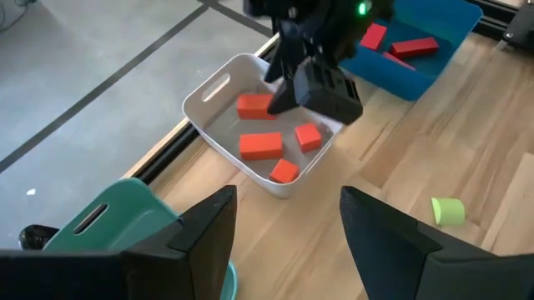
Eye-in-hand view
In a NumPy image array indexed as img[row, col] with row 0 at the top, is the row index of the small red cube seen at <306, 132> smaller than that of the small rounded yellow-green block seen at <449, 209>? yes
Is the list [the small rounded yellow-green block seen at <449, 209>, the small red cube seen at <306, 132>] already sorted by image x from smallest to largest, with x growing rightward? no
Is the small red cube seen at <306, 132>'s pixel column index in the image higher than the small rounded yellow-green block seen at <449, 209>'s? no
